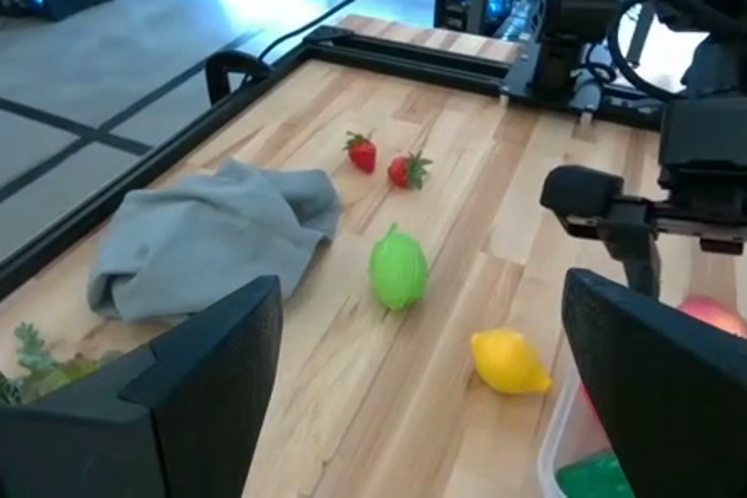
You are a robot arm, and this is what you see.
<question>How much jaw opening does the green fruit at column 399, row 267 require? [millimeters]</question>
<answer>~55 mm</answer>
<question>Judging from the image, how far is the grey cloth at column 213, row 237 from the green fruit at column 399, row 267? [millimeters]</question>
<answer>~157 mm</answer>
